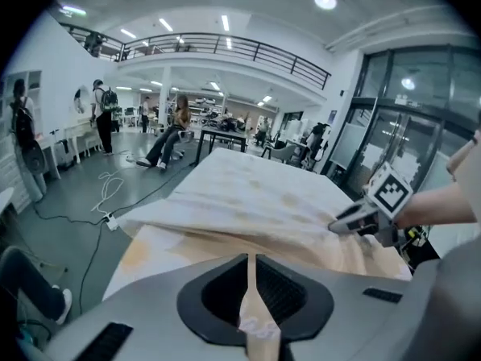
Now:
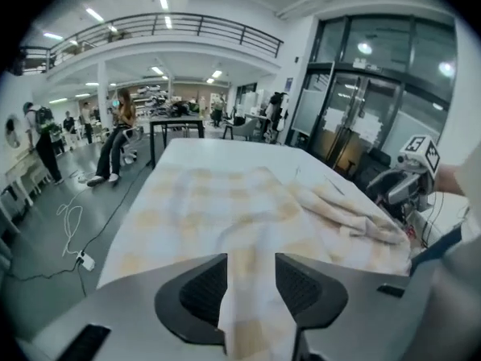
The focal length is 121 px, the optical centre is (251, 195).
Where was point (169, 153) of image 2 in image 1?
[211, 159]
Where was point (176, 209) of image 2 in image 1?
[207, 189]
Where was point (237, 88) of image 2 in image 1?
[284, 114]
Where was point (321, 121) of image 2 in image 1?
[359, 156]
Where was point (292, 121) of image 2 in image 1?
[331, 153]
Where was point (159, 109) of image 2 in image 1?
[212, 121]
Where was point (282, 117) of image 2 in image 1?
[321, 147]
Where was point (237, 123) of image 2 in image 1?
[277, 147]
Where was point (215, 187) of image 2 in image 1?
[238, 184]
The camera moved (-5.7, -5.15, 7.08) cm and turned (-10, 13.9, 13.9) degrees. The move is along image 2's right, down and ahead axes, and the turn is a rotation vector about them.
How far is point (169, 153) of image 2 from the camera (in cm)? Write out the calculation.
Match in image 1: (211, 159)
Lens distortion: too large to triangulate
Depth by eye: about 31.8 cm
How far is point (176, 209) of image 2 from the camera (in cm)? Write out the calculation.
Match in image 1: (207, 189)
Lens distortion: too large to triangulate
Depth by eye: about 17.7 cm
